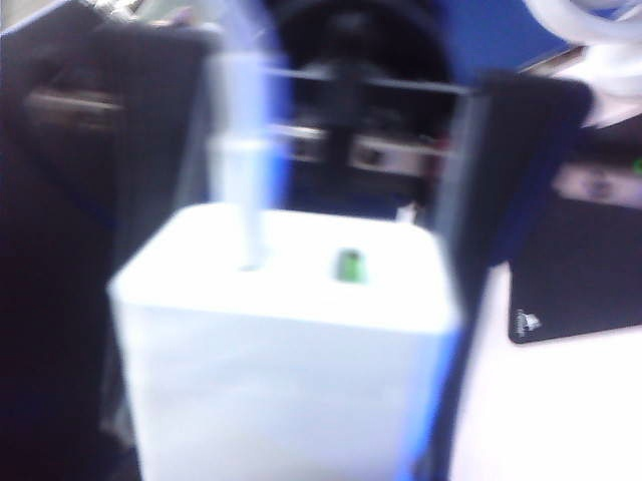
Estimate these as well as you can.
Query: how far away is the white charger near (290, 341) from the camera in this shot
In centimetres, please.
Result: 6.1 centimetres
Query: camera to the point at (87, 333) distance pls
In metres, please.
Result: 0.326 metres
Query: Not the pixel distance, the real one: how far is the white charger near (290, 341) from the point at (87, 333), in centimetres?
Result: 31.7 centimetres
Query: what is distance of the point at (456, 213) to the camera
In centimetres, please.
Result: 8.1 centimetres
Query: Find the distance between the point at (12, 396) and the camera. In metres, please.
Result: 0.283 metres
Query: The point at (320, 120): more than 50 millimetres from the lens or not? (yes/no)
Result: yes
